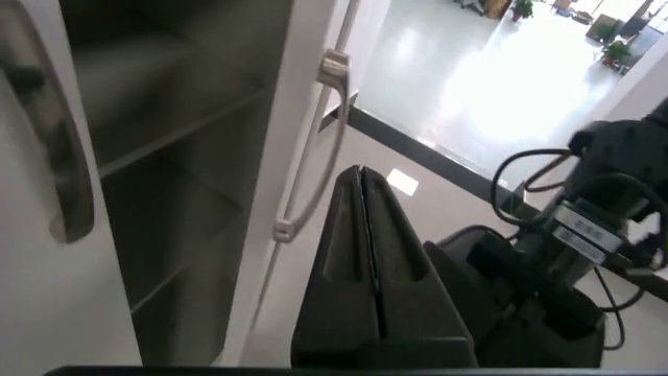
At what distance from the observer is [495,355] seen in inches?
10.80

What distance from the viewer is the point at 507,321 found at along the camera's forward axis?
28.9cm
